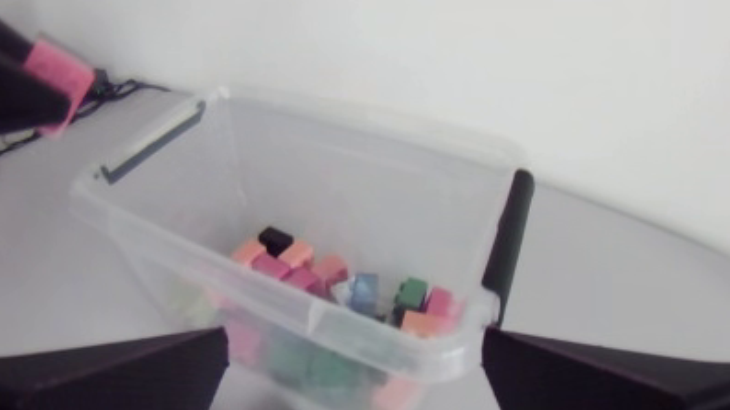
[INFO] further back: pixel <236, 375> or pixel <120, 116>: pixel <120, 116>
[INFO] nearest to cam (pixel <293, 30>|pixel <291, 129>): pixel <291, 129>
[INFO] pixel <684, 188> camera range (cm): 45
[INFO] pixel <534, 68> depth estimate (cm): 48
